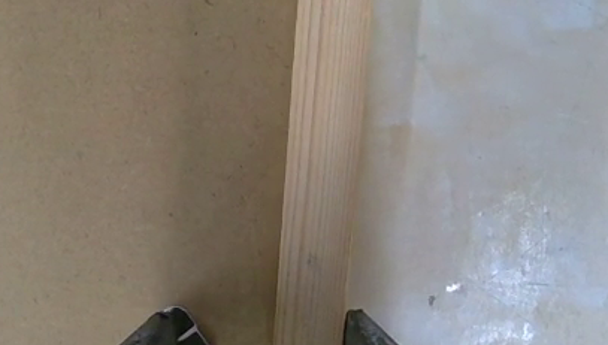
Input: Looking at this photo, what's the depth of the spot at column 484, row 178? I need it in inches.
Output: Roughly 6.0 in
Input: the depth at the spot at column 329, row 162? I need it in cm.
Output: Roughly 15.0 cm
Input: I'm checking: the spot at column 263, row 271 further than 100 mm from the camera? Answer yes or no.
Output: Yes
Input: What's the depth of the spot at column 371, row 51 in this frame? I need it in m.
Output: Roughly 0.151 m
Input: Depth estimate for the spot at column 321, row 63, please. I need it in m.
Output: Roughly 0.150 m
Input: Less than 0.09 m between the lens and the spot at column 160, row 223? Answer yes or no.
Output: No
